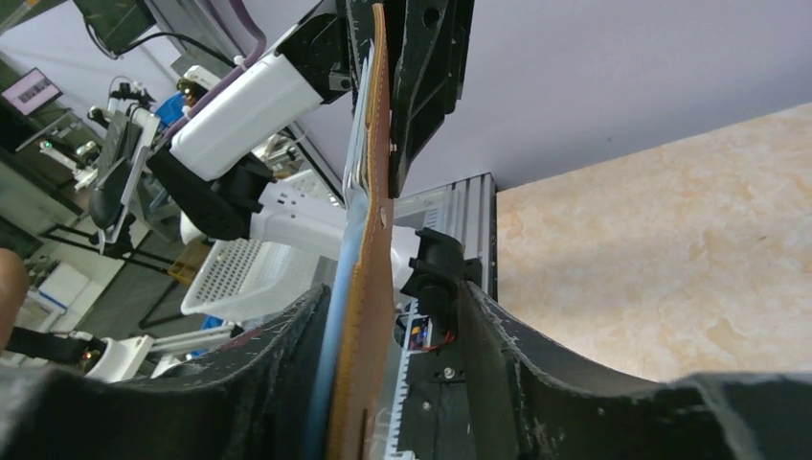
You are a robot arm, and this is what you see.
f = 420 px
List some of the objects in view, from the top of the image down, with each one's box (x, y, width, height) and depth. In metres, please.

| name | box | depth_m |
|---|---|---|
| monitor | [2, 68, 60, 48] | 2.897 |
| white plastic basket | [181, 170, 149, 152] | 0.901 |

